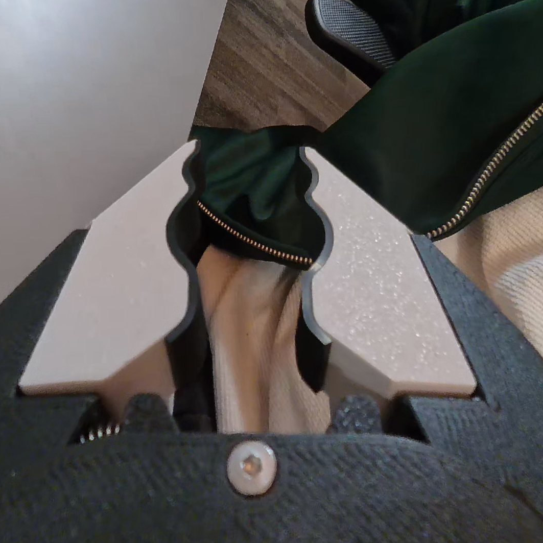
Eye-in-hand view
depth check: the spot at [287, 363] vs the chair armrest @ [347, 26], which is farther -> chair armrest @ [347, 26]
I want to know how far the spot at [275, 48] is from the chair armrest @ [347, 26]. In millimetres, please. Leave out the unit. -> 1724
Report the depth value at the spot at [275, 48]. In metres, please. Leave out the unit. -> 1.807
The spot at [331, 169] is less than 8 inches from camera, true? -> yes
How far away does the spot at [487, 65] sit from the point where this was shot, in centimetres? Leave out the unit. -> 23.4
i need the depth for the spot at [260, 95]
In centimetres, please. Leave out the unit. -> 157.6
